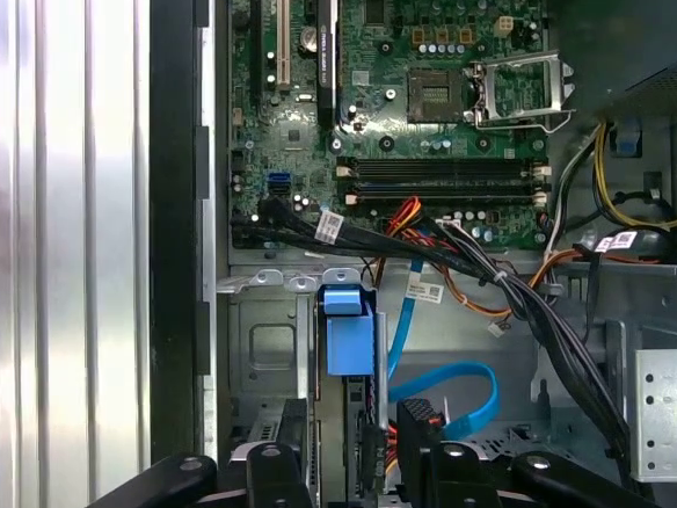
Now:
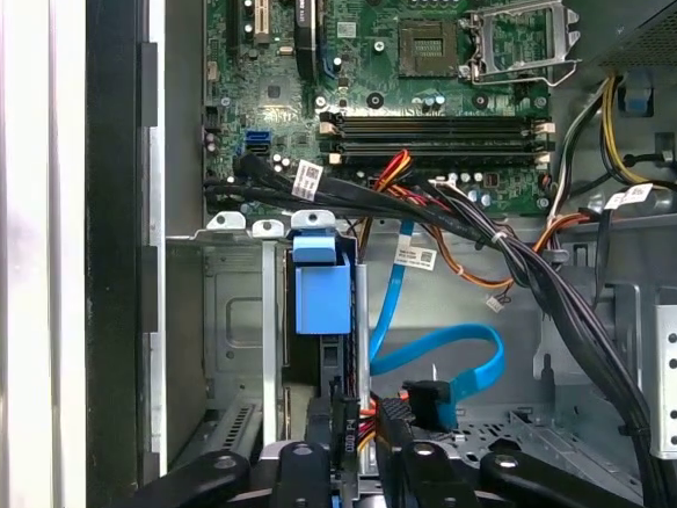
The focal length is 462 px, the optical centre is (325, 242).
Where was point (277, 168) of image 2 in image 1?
[297, 207]
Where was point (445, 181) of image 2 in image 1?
[451, 220]
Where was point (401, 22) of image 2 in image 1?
[411, 71]
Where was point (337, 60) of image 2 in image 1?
[353, 108]
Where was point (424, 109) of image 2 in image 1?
[432, 152]
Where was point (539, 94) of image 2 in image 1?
[537, 137]
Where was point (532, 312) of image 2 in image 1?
[530, 338]
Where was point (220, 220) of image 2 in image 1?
[262, 277]
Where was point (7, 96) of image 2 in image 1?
[47, 138]
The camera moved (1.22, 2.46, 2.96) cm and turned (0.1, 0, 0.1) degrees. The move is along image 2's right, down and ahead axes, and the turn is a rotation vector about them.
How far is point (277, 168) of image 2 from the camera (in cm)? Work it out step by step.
Same point in image 1: (297, 207)
Lens distortion: small
With the camera's turn undone = (297, 207) rotated by (-0.1, 0, -0.1) degrees = (297, 208)
Shift in y = 208 - 168 = 40 px
Pixels from centre = 208 - 242 = -34 px
Depth = (focal length · move down - pixels from centre · move ahead) / shift = (462 · 2.46 - (-34) · 2.96) / 40 = (1136.52 - (-100.64)) / 40 = 1237.16 / 40 = 30.9 cm
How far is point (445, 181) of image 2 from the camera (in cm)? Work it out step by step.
Same point in image 1: (451, 220)
Lens distortion: small
With the camera's turn undone = (451, 220) rotated by (-0.1, 0, -0.1) degrees = (451, 221)
Shift in y = 221 - 181 = 40 px
Pixels from centre = 221 - 242 = -21 px
Depth = (focal length · move down - pixels from centre · move ahead) / shift = (462 · 2.46 - (-21) · 2.96) / 40 = (1136.52 - (-62.16)) / 40 = 1198.68 / 40 = 30.0 cm
